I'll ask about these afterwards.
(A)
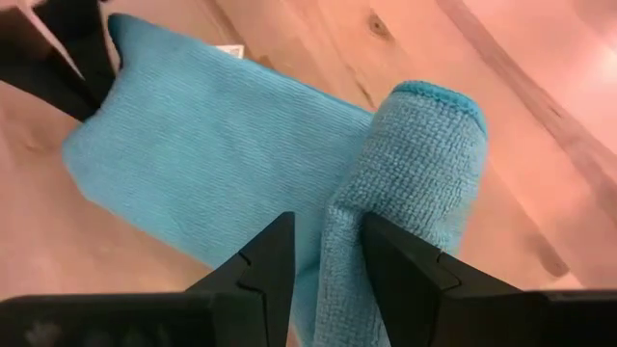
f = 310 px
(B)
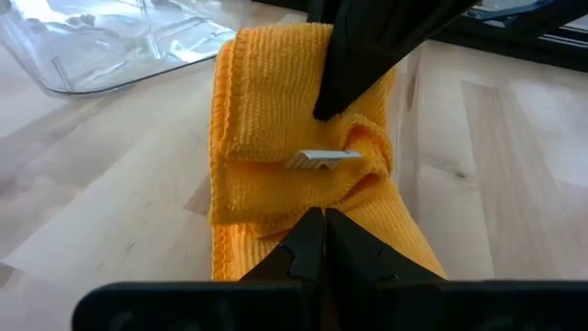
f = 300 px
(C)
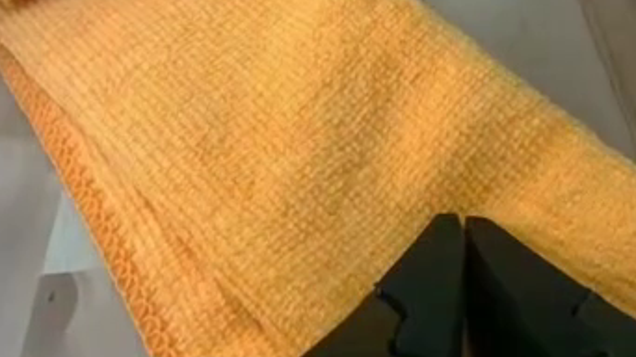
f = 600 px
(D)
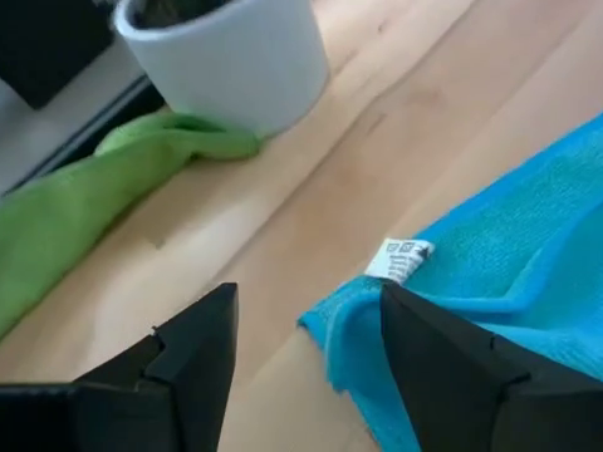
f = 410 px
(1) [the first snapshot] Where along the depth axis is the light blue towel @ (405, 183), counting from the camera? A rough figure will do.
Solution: 0.10 m.
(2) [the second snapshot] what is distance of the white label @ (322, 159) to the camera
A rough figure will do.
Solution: 0.11 m.
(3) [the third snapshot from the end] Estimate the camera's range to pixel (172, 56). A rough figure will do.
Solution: 0.22 m.
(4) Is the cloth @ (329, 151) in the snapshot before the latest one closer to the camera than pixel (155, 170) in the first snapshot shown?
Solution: Yes.
